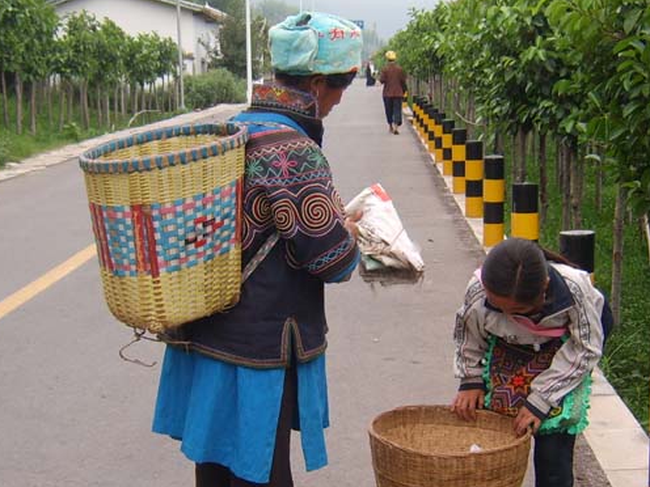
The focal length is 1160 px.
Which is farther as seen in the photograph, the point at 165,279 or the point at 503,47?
the point at 503,47

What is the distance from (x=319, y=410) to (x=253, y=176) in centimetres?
74

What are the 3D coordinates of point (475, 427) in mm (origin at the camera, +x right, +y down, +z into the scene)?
(521, 640, 4035)

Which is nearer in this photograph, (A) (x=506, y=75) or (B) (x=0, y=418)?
(B) (x=0, y=418)

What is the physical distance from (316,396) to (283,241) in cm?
48

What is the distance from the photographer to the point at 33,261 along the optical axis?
10562 millimetres

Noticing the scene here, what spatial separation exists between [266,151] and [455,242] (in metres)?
8.32

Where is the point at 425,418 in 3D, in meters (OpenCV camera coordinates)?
(0.35, 0.62, 4.09)

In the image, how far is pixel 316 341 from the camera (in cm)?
339

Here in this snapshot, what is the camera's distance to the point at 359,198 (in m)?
3.50

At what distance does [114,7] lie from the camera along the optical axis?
2520 inches

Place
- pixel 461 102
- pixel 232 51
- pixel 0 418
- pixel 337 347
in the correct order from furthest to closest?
pixel 232 51, pixel 461 102, pixel 337 347, pixel 0 418

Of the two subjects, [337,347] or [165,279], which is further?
[337,347]

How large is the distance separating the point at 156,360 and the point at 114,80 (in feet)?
120

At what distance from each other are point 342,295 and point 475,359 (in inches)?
199

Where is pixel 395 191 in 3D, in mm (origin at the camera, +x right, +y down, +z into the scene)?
(960, -708, 16006)

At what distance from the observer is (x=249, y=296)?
329 centimetres

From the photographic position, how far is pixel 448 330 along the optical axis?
776cm

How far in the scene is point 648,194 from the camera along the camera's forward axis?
20.2ft

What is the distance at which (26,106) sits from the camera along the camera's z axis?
128ft

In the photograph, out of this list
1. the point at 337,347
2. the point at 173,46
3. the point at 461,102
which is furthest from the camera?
the point at 173,46

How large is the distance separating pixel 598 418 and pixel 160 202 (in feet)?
10.9

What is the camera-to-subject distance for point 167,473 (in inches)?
198
